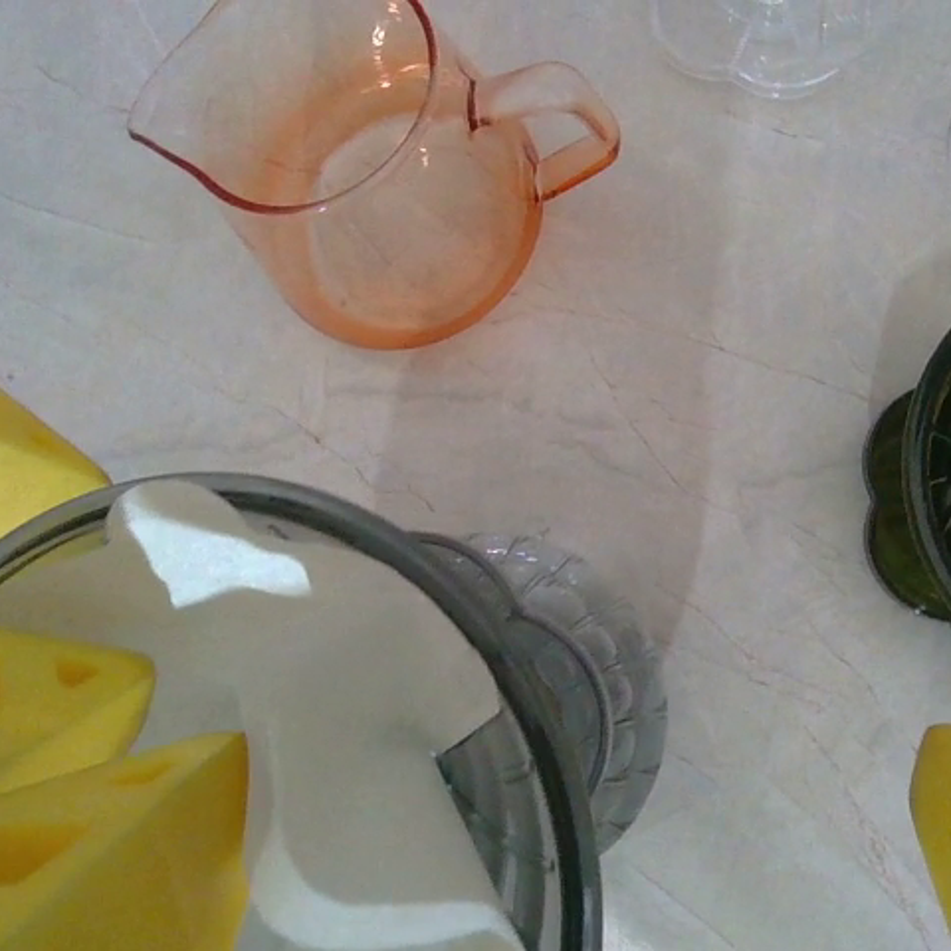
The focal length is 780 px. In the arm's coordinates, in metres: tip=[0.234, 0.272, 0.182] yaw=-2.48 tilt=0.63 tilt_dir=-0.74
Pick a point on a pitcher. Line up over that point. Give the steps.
Pitcher: at (375, 199)
Where the gripper would land: (585, 771)
Gap right in the picture ≈ -0.066 m
Gap up in the picture ≈ 0.128 m
Picture right, in the arm's axes = (cos(yaw), sin(yaw)) = (cos(-2.48), sin(-2.48)) = (-0.789, -0.614)
Picture up, in the arm's axes = (-sin(yaw), cos(yaw)) = (0.614, -0.789)
Move = gap right * picture right + gap up * picture up = -0.066 * (-0.789, -0.614) + 0.128 * (0.614, -0.789) = (0.131, -0.060) m
Target = tip + move = (0.234, 0.272) + (0.131, -0.060) = (0.365, 0.212) m
Distance to move = sqrt(0.131^2 + (-0.060)^2) = 0.144 m
Lined up to begin with (within 0.02 m)? 0.144 >= 0.02, so no
